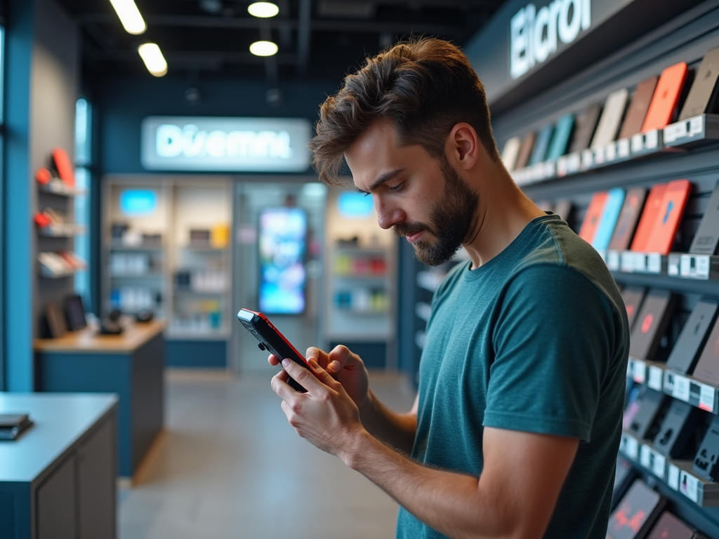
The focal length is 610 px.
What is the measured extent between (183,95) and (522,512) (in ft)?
25.2

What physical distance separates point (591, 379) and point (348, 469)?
3930 millimetres

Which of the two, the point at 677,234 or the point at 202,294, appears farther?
the point at 202,294

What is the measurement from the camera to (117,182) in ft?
25.6

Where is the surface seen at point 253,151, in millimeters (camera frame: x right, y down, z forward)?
(-1332, -1483, 7656)

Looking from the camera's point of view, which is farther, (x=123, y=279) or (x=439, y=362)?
(x=123, y=279)

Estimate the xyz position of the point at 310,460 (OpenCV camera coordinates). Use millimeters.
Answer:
(-386, 1508, 4805)

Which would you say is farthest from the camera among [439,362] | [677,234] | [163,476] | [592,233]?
[163,476]

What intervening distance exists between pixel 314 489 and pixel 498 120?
3255 millimetres

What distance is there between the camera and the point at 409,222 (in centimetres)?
123

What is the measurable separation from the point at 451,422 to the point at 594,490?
29 centimetres

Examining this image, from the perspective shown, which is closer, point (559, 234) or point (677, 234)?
point (559, 234)

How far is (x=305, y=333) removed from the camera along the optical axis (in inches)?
323

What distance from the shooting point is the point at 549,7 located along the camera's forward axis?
3383mm

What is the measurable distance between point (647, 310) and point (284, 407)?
1.96 metres

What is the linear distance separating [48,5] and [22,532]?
4258 mm

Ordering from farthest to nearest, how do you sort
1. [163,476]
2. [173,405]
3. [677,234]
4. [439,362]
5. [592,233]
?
[173,405], [163,476], [592,233], [677,234], [439,362]

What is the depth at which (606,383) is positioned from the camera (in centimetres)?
105

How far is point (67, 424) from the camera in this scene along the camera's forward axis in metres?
2.54

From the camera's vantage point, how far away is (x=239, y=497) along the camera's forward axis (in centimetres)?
405

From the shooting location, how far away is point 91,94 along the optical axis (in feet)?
24.4

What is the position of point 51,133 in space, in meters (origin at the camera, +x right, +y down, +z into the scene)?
(-2.48, -1.09, 4.88)

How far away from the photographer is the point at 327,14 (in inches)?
234
